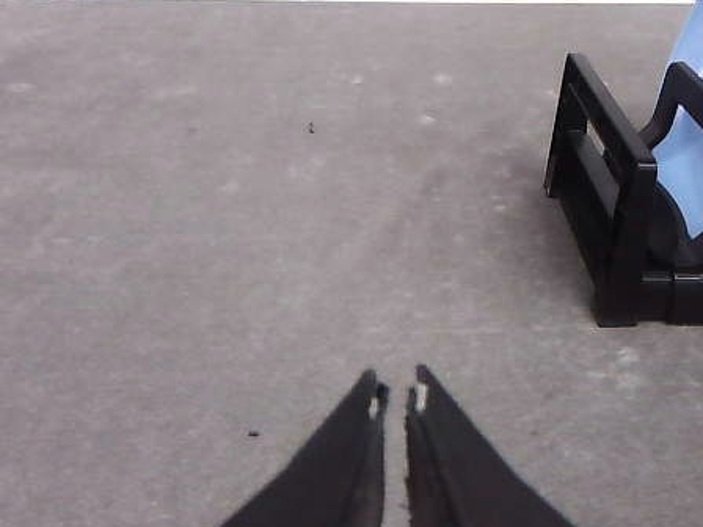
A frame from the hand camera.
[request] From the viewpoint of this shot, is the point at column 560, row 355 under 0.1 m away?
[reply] No.
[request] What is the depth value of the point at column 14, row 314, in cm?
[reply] 32.1 cm.
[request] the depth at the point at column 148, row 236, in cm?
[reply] 36.8 cm.
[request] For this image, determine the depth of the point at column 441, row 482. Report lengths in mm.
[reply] 88 mm.
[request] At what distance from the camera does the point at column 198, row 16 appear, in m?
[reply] 0.656 m.
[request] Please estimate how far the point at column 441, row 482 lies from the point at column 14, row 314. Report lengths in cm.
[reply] 28.1 cm.
